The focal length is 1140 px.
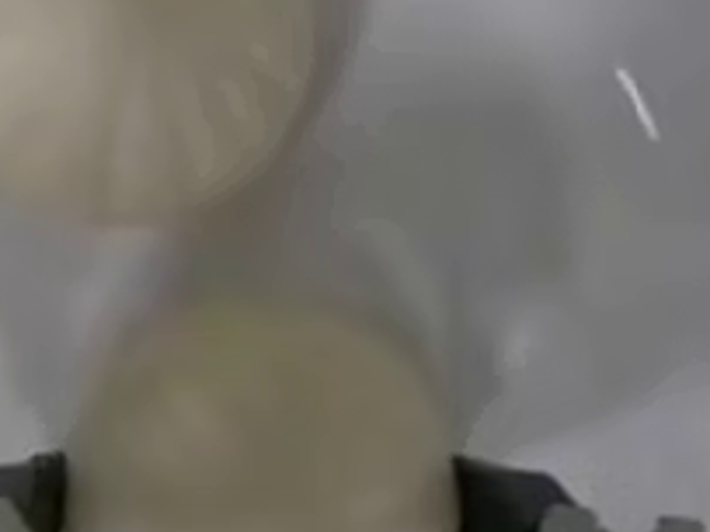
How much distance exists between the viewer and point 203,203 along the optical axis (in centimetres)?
22.5

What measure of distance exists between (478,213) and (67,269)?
8.6 cm

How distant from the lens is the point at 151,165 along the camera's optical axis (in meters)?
0.22

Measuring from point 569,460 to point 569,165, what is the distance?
6.2cm

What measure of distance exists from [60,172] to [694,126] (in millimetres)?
128

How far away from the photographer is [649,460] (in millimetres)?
249

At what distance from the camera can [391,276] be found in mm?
242

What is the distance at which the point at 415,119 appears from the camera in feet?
0.79

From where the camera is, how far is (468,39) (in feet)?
0.79

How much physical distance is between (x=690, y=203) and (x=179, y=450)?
116 millimetres

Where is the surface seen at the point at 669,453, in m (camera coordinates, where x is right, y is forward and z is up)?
(0.064, 0.249, -0.039)

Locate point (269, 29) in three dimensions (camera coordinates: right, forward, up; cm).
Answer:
(-1.7, 22.0, 4.6)

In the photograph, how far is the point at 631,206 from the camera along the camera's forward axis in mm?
245

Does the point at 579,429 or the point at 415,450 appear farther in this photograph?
the point at 579,429

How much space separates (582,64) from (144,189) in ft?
0.31

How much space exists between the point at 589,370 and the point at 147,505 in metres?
0.10

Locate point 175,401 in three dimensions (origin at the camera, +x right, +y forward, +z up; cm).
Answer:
(-3.5, 21.6, -2.6)

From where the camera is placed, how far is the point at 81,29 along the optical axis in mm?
209

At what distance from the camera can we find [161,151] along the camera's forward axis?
217 millimetres
